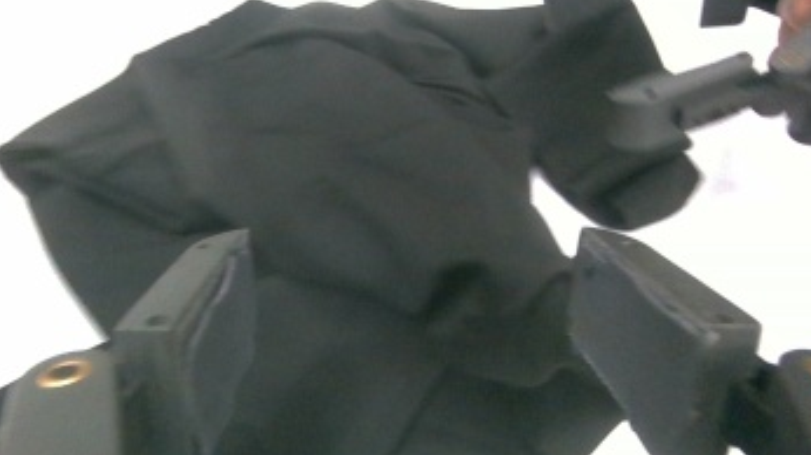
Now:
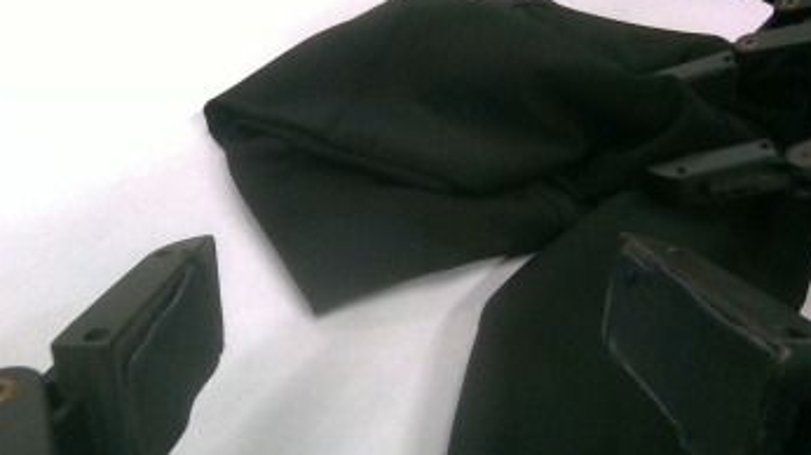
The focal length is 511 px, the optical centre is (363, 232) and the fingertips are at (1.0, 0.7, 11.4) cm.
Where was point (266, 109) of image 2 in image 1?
[80, 150]
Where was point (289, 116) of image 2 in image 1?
[108, 158]
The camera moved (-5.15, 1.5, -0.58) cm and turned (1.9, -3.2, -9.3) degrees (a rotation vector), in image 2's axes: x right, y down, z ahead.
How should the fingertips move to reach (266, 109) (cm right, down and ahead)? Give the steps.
In image 1: (80, 150)
Lens distortion: small
Corrected for the turn = (80, 150) rotated by (-1.9, 3.2, 9.3) degrees = (133, 128)
Shift in x = 133 - 266 = -133 px
Pixels from centre = 133 - 363 = -230 px
Depth = (focal length * move right - pixels from centre * move ahead) / shift = (511 * (-5.15) - (-230) * (-0.58)) / (-133) = (-2631.65 - 133.4) / (-133) = -2765.05 / (-133) = 20.8 cm
Right of the camera = (x - centre x) * depth / focal length = (266 - 363) * 20.8 / 511 = -3.9 cm
Down from the camera = (y - centre y) * depth / focal length = (109 - 232) * 20.8 / 511 = -5.0 cm
From the fingertips = (right, down, depth) - fingertips = (-3.9, -5.0, 20.8) - (1.0, 0.7, 11.4) = (-4.9, -5.7, 9.4) cm
Would closing now pinch that exact spot? no
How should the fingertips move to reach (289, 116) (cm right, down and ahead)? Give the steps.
In image 1: (108, 158)
Lens distortion: small
Corrected for the turn = (108, 158) rotated by (-1.9, 3.2, 9.3) degrees = (157, 140)
Shift in x = 157 - 289 = -132 px
Pixels from centre = 157 - 363 = -206 px
Depth = (focal length * move right - pixels from centre * move ahead) / shift = (511 * (-5.15) - (-206) * (-0.58)) / (-132) = (-2631.65 - 119.48) / (-132) = -2751.13 / (-132) = 20.8 cm
Right of the camera = (x - centre x) * depth / focal length = (289 - 363) * 20.8 / 511 = -3.0 cm
Down from the camera = (y - centre y) * depth / focal length = (116 - 232) * 20.8 / 511 = -4.7 cm
From the fingertips = (right, down, depth) - fingertips = (-3.0, -4.7, 20.8) - (1.0, 0.7, 11.4) = (-4.0, -5.4, 9.4) cm
Would closing now pinch that exact spot? no
